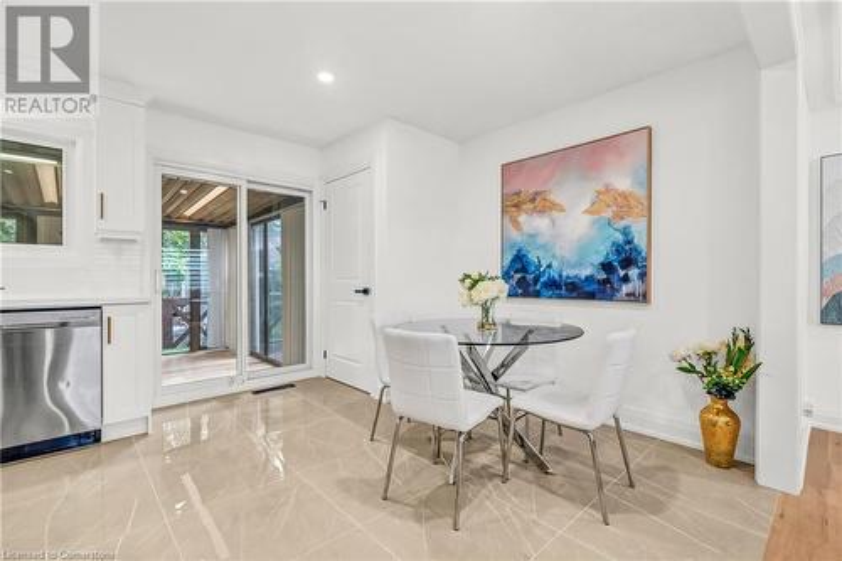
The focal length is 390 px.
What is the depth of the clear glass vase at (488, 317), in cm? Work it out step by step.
Edges: (487, 300), (487, 331)
Physical span ≈ 21.0 cm
Span in the image = 331 - 300 = 31 px
Depth = focal length · physical span / span in the image = 390 · 21.0 / 31 = 264.2 cm
